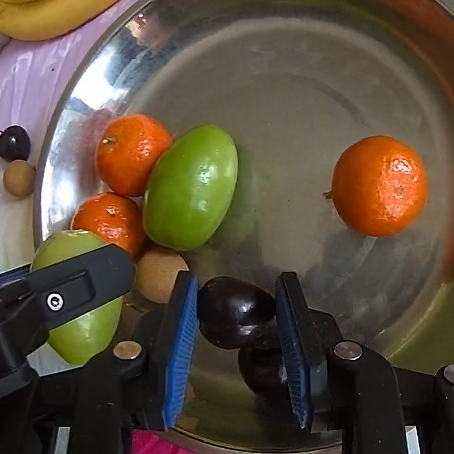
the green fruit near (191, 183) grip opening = 37 millimeters.
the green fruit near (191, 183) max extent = 56 millimeters.
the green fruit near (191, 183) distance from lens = 148 millimeters.
